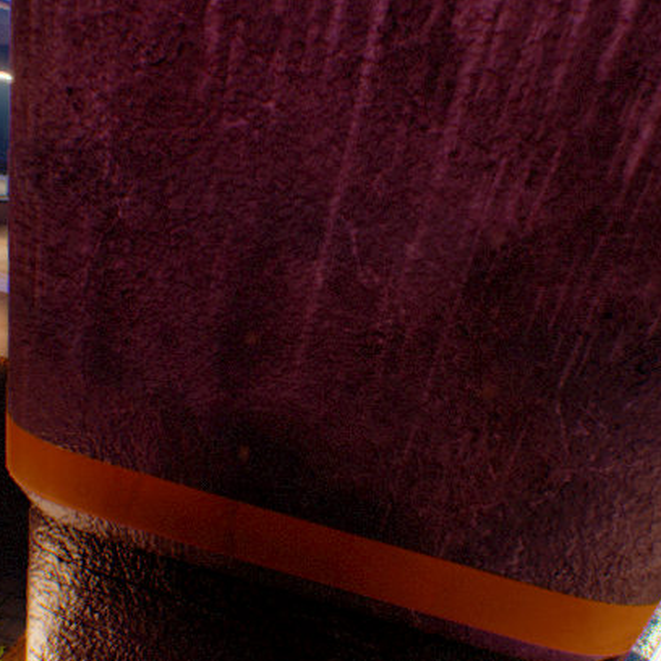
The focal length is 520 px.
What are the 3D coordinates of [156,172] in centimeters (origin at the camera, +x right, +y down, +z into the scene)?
(-62, -57, 195)

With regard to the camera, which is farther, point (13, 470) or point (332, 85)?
point (13, 470)

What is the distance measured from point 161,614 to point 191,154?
2254mm

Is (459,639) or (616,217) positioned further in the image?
(459,639)

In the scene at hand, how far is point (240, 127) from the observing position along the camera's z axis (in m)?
1.85

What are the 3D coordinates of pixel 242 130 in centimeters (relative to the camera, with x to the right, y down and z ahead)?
(-30, -69, 186)

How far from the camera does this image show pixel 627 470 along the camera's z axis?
77.4 inches

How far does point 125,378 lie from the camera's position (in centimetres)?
221

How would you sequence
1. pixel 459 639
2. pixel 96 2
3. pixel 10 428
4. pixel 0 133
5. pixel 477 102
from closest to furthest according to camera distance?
1. pixel 477 102
2. pixel 96 2
3. pixel 459 639
4. pixel 10 428
5. pixel 0 133

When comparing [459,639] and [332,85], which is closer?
[332,85]

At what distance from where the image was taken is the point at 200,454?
2257 millimetres

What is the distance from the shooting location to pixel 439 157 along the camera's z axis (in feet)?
5.81

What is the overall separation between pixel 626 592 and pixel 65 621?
283 centimetres

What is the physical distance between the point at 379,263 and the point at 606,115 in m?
0.86

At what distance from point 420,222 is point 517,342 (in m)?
0.57

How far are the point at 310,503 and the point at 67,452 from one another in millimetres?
1132

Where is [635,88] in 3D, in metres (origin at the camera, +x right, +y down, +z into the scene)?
(0.96, -0.75, 1.62)

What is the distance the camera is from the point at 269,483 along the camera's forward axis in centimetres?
224

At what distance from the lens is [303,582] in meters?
2.39

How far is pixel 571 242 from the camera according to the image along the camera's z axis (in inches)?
69.8

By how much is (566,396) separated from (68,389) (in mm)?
2058

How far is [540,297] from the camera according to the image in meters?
1.84

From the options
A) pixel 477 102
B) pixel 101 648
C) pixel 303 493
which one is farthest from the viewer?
pixel 101 648
